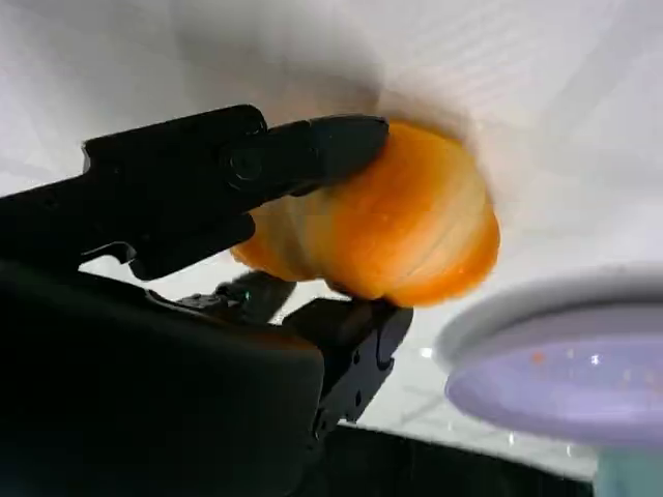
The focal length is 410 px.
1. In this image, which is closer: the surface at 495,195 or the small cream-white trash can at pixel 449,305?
not visible
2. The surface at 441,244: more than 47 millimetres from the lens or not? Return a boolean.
true
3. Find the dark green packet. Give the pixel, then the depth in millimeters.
not found
